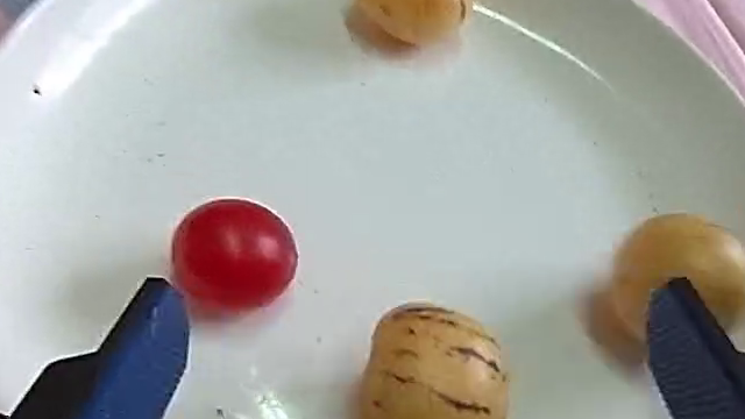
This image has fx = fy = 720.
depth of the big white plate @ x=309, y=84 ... 24.6 cm.
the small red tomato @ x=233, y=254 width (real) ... 3.2 cm.
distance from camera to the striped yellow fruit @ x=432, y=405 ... 13.6 cm.
